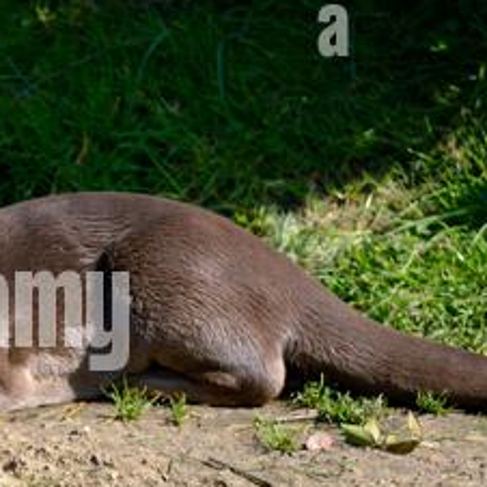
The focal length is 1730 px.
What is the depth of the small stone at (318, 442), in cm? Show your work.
Opposite edges: (303, 442), (334, 442)
True span: about 5.9 cm
Span in pixels = 334 - 303 = 31 px
Depth = focal length * true span / span in pixels = 1730 * 5.9 / 31 = 329.3 cm
